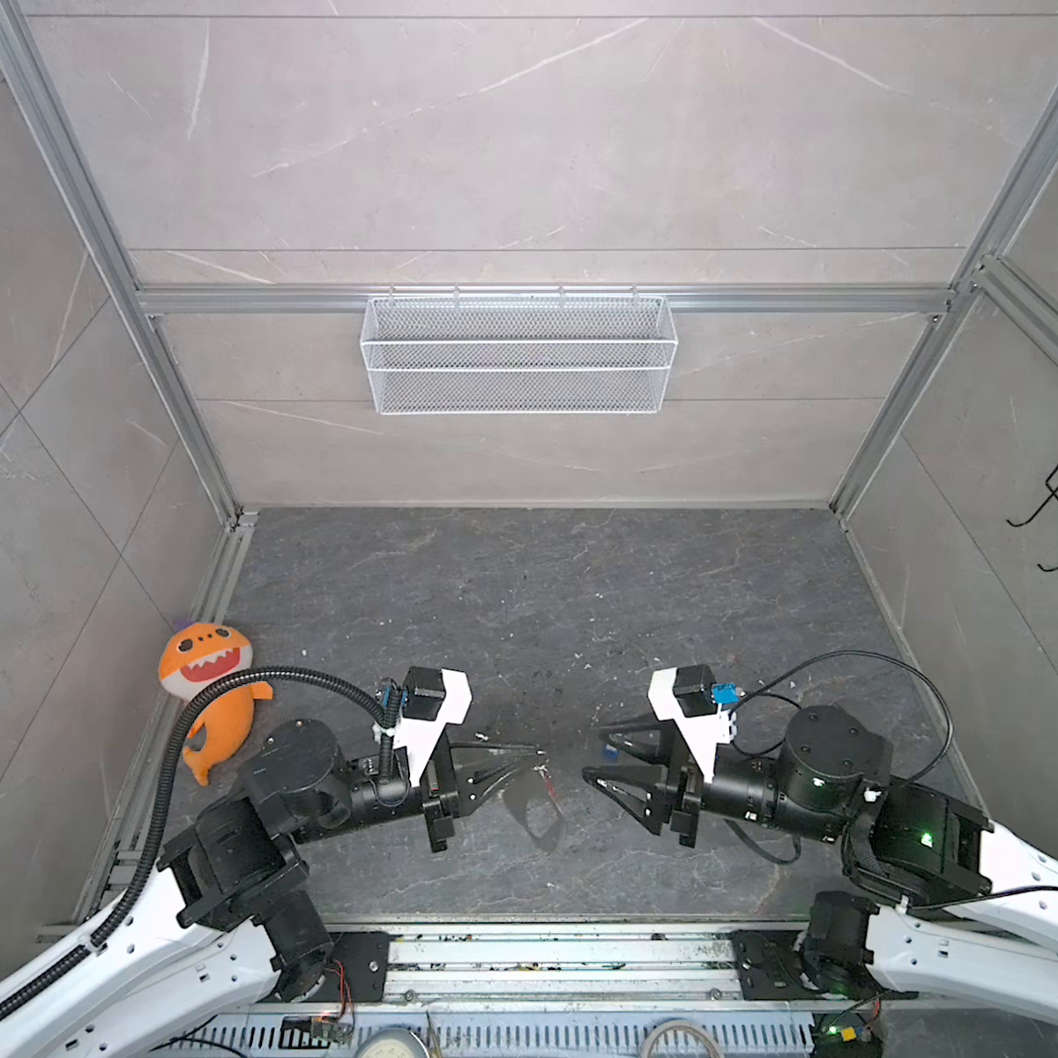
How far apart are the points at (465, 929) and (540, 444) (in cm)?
76.6
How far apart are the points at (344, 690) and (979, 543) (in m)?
0.953
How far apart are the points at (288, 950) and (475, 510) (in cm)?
78.1
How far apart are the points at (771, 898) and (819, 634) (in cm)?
43.8
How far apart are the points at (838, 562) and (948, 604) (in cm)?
19.5
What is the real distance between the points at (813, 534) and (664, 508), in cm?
27.9
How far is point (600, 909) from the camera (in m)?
0.795
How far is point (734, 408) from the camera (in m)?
1.095
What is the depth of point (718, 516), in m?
1.226
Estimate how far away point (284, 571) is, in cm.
113.2
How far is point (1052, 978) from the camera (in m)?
0.532
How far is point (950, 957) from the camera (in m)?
0.586
